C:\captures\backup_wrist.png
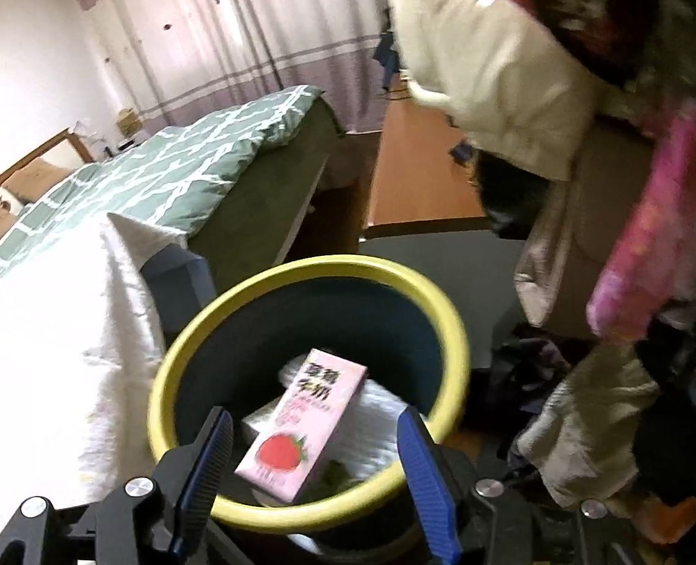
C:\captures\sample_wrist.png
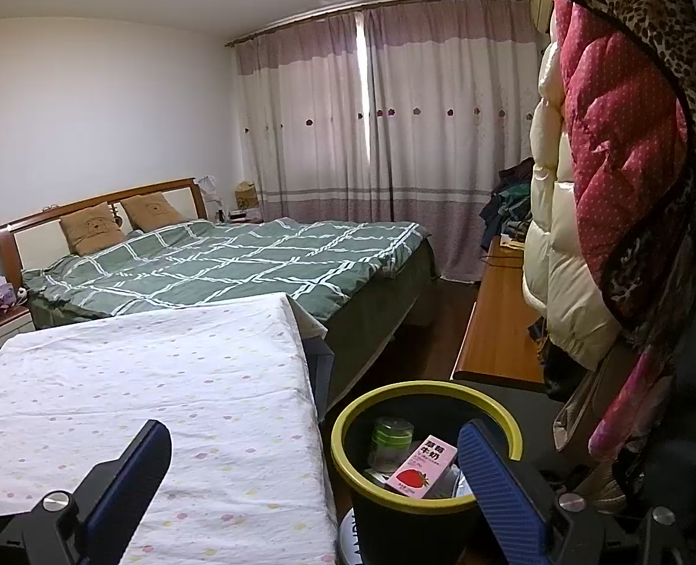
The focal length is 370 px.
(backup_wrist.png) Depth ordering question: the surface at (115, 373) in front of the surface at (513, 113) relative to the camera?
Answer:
nope
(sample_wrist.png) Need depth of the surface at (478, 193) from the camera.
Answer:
~295.0 cm
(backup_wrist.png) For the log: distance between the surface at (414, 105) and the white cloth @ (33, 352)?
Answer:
~127.7 cm
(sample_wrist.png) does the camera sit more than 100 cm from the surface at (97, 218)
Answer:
yep
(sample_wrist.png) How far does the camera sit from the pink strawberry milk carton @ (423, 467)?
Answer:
~41.8 cm
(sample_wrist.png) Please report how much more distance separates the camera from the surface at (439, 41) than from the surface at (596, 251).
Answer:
~234.9 cm
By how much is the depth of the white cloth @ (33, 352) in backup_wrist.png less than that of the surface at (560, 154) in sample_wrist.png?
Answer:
15.6 cm
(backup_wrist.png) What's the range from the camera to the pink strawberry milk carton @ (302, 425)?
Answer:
~26.1 cm
